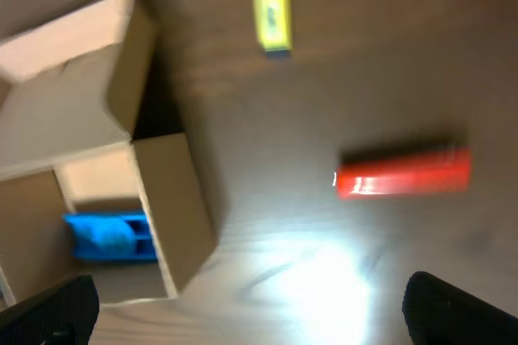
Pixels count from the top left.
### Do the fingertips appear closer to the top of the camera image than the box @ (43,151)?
No.

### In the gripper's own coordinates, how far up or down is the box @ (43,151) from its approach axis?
Down: 2.3 centimeters.

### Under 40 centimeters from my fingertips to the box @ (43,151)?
Yes.

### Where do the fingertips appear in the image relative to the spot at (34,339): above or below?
Above.

